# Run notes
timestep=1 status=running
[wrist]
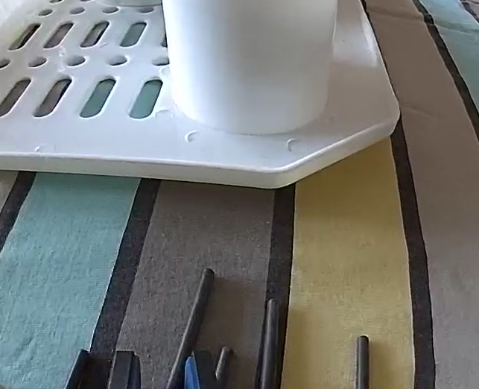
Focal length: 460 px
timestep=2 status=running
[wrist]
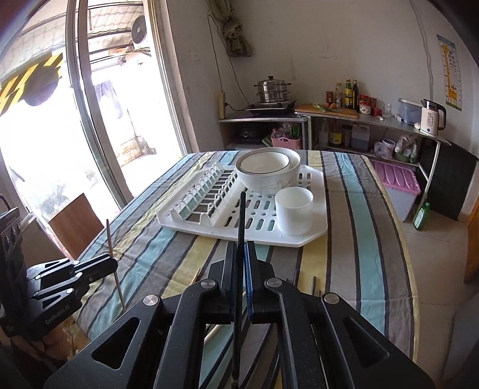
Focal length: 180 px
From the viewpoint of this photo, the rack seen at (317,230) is 30 cm away.
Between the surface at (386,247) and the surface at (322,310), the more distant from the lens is the surface at (386,247).
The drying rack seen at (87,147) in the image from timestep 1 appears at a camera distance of 17 cm.
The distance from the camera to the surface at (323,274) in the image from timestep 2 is 25 cm.
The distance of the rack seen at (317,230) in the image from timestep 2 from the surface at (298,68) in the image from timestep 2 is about 159 cm.
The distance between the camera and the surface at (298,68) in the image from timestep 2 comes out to 125 cm.
